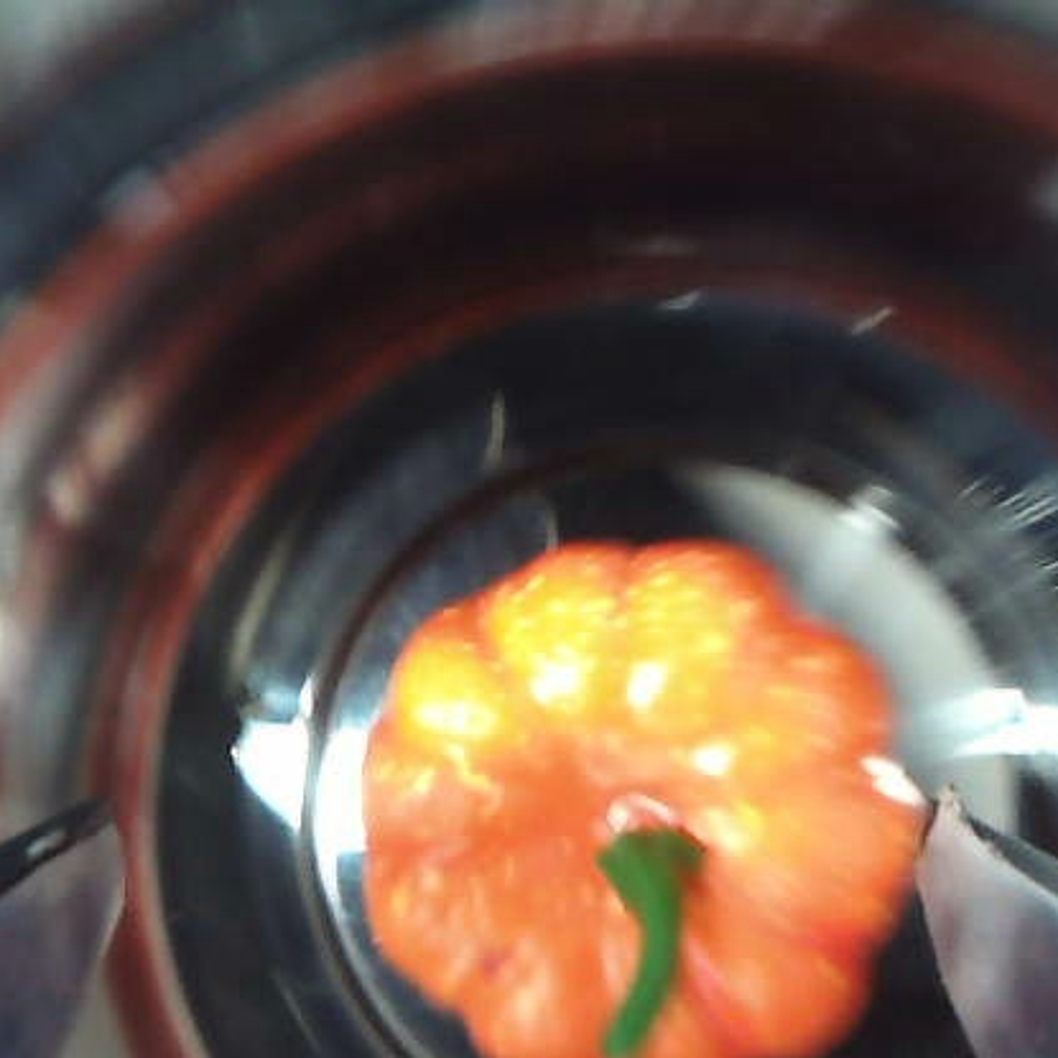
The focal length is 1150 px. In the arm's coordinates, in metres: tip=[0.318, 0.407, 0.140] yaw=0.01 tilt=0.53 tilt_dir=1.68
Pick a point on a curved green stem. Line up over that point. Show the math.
Curved green stem: at (651, 883)
Where the gripper would land: (528, 827)
Gap right in the picture ≈ 0.015 m
Gap up in the picture ≈ -0.006 m
Picture right, in the arm's axes = (cos(yaw), sin(yaw)) = (cos(0.01), sin(0.01)) = (1.000, 0.010)
Picture up, in the arm's axes = (-sin(yaw), cos(yaw)) = (-0.010, 1.000)
Move = gap right · picture right + gap up · picture up = 0.015 · (1.000, 0.010) + (-0.006) · (-0.010, 1.000) = (0.015, -0.006) m
Goal = tip + move = (0.318, 0.407) + (0.015, -0.006) = (0.333, 0.401) m
Distance to move = √(0.015² + (-0.006)²) = 0.016 m
Lined up already (within 0.02 m)? 0.016 < 0.02, so yes
